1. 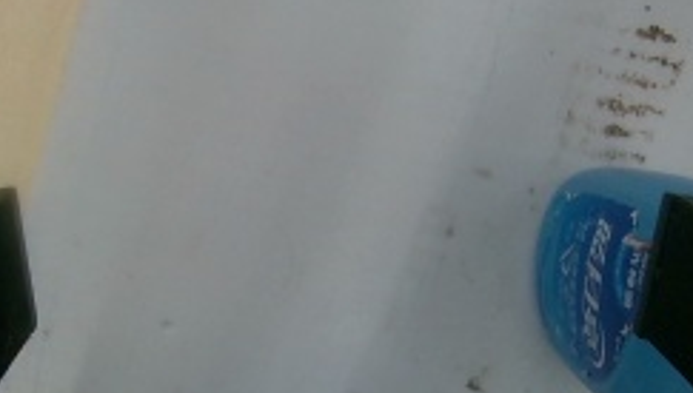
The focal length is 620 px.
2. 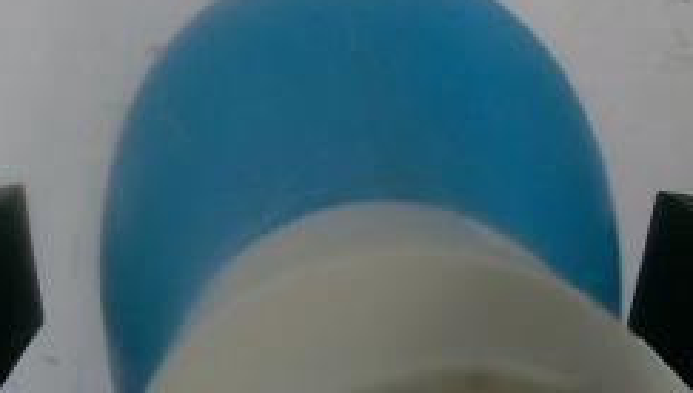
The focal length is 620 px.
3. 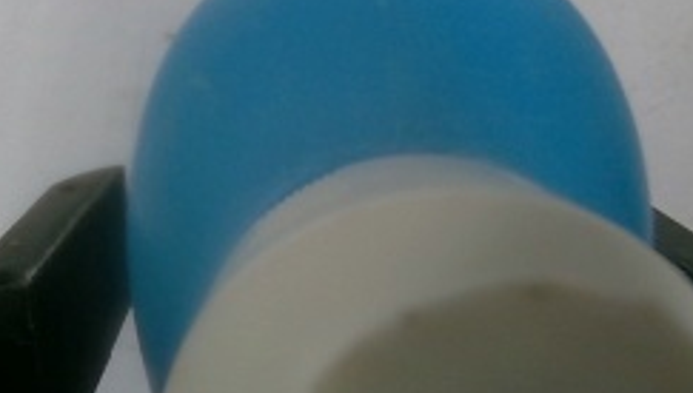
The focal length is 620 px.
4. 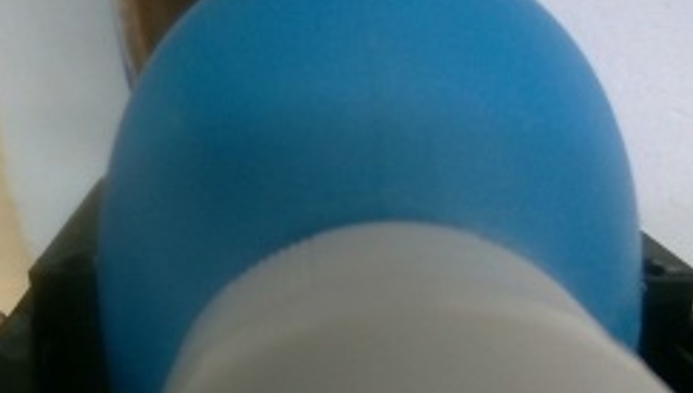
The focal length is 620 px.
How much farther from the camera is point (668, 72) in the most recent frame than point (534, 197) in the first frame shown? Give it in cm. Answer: 5.4 centimetres
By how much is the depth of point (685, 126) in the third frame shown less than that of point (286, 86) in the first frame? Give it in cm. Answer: 7.6 centimetres
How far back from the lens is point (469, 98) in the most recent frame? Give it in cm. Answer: 8.7 centimetres
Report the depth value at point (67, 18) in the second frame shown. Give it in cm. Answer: 20.1 centimetres
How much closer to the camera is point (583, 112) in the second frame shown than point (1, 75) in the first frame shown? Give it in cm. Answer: 10.0 centimetres
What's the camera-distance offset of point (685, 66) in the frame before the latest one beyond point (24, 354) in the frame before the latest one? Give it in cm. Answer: 15.1 centimetres
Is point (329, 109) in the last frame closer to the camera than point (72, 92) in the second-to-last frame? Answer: yes
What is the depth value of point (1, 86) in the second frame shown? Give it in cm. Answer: 20.4 centimetres
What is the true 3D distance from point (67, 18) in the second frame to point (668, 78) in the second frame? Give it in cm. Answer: 20.5 centimetres
